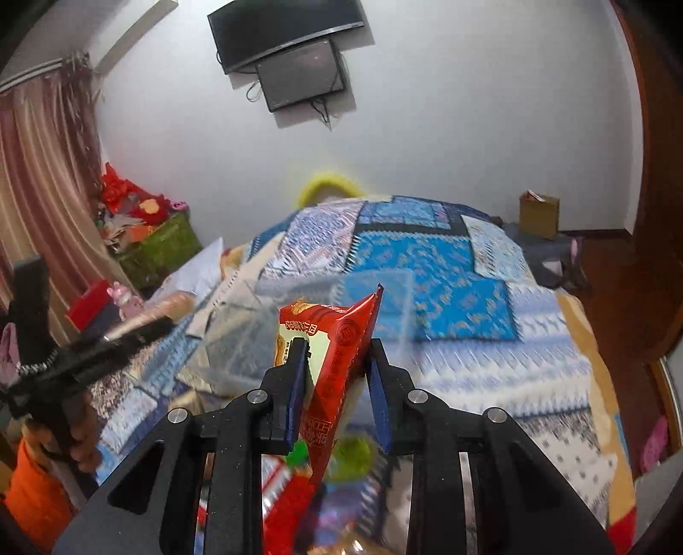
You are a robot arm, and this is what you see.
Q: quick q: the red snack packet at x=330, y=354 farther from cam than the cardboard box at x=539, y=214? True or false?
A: False.
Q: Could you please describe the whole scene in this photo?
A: The photo shows a bedroom with a bed covered in a blue and white patchwork-patterned cover, with a clear plastic container and some colourful packets on it. In the foreground, two black gripper jaws hold a red packet, and another black device is held by a hand on the left. A striped curtain hangs at the left, and dark screen-like panels are mounted on the pale wall.
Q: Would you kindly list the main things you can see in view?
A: Bed, patterned cover, clear container, red packets, black gripper, curtain, wall-mounted panels, cardboard box
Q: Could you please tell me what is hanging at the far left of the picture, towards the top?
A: It is a striped curtain in reddish and beige tones.
